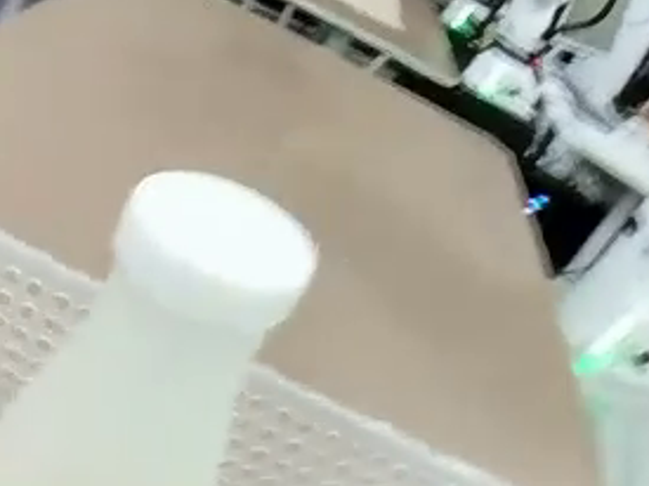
Assess if the spot at pixel (586, 343) is at a larger distance from the camera than the spot at pixel (543, 128). Answer yes or no.
no
I'd like the distance from the camera to the spot at pixel (168, 326). Tell me briefly.
Maybe 0.212 m.
How far is the spot at pixel (145, 428) from me, looking through this camera? Answer in a sentence.
The depth is 0.225 m.
